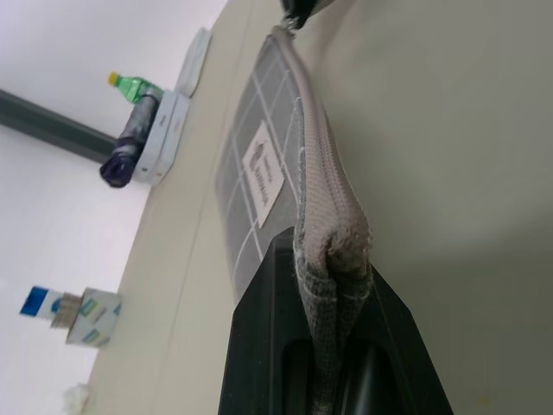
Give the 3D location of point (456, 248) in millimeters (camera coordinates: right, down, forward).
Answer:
(56, 12, 104)

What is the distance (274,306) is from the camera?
62mm

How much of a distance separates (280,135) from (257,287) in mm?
105

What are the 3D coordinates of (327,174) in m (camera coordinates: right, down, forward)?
(0.011, -0.008, 0.074)

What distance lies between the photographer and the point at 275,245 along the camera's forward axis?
2.89 inches

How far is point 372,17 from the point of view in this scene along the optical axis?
197 mm

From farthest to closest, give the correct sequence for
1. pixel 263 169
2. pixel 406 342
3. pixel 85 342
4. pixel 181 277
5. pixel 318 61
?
pixel 85 342 > pixel 181 277 > pixel 318 61 > pixel 263 169 > pixel 406 342

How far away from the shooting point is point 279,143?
0.513ft

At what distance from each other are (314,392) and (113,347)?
53.2 centimetres

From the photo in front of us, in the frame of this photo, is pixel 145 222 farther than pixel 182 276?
Yes

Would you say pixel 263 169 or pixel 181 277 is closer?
pixel 263 169

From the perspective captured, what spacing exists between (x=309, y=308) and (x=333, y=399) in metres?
0.019

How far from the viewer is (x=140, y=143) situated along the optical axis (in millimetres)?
611

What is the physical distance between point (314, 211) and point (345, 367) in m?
0.029

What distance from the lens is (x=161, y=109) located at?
2.067ft

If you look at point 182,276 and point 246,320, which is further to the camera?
point 182,276

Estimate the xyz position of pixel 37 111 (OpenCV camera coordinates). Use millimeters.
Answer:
(-607, -252, 859)

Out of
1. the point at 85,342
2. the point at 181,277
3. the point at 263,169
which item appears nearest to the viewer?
the point at 263,169

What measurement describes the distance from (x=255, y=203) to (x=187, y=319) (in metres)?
0.177

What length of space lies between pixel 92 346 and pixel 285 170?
0.546 metres

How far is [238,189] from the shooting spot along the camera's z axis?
189mm

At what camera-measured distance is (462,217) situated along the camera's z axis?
10.7 cm

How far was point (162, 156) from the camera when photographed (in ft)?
1.937
